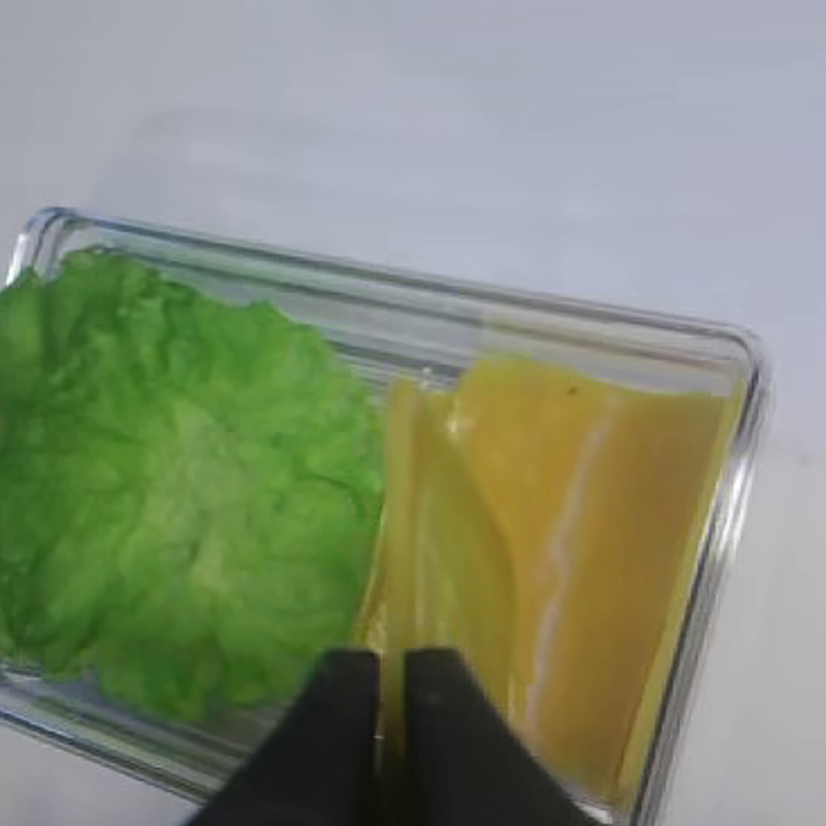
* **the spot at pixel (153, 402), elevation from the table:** 3.6 centimetres
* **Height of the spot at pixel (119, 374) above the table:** 4.5 centimetres
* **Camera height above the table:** 29.9 centimetres
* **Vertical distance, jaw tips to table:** 18.4 centimetres
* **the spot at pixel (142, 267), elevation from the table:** 4.7 centimetres
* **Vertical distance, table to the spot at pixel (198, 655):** 3.4 centimetres
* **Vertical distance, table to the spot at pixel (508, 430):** 3.7 centimetres
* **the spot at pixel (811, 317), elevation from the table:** 0.0 centimetres
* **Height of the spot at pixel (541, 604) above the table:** 4.2 centimetres
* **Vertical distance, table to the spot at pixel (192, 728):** 2.8 centimetres
